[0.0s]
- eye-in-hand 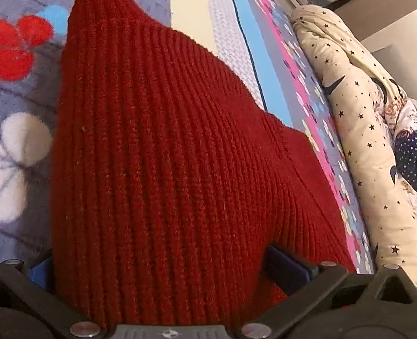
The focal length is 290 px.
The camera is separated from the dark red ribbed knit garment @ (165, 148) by four inches.
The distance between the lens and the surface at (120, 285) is three inches.
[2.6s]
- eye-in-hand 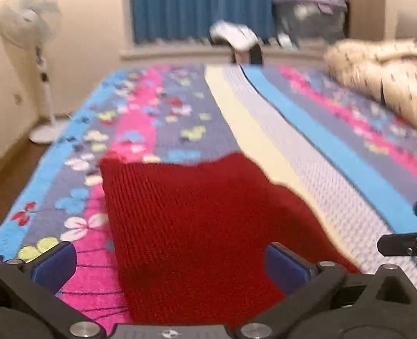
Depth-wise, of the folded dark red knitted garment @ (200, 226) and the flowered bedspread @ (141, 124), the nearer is the folded dark red knitted garment.
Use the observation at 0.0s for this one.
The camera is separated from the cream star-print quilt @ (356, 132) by thirty-five inches.
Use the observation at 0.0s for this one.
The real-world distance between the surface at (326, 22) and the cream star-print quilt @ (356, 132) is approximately twenty-four inches.
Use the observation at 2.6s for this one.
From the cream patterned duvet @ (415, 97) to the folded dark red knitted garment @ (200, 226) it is forty-one inches.
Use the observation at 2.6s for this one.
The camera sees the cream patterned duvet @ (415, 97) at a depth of thirty-five inches.
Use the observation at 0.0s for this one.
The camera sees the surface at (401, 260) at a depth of twenty-six inches.
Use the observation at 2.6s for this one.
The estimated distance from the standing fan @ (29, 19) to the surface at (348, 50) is seventy-four inches.
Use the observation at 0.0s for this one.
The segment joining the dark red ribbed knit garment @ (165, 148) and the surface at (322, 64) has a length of forty-five inches.
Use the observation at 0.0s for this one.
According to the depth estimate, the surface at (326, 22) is forty-five inches from the camera.
